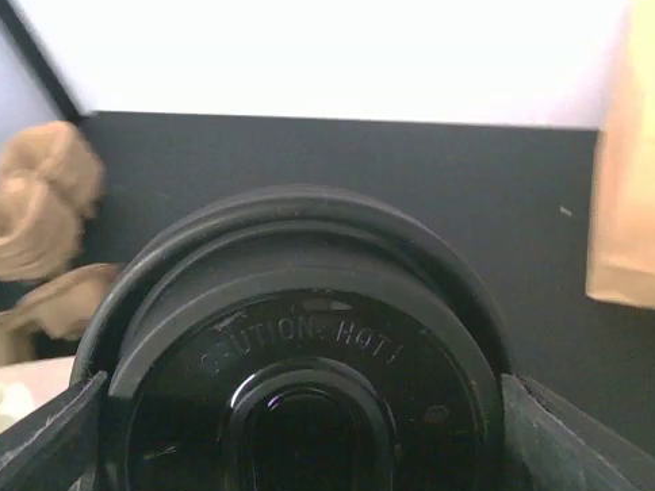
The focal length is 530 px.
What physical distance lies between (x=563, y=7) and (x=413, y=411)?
58.9 cm

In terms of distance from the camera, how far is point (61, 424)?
7.0 centimetres

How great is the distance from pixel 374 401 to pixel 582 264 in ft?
1.693

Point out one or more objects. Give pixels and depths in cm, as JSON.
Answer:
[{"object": "takeout coffee", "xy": [302, 353], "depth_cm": 8.8}]

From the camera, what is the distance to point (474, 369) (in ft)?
0.299

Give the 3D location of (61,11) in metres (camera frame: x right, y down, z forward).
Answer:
(-0.420, -0.370, 0.788)

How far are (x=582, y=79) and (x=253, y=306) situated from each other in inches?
25.30

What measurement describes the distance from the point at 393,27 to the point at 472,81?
0.120m

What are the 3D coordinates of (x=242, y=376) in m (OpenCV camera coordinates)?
(-0.014, 0.022, 0.088)

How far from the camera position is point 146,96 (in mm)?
880

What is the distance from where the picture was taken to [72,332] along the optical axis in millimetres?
580

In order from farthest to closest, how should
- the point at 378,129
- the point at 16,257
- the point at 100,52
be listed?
the point at 100,52 > the point at 378,129 > the point at 16,257

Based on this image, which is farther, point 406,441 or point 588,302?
point 588,302

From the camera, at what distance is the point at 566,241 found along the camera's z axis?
56.5cm

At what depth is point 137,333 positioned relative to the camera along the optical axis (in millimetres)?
89

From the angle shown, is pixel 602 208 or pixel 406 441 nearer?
pixel 406 441

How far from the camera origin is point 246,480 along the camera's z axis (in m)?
0.091

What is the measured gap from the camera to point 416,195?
645mm
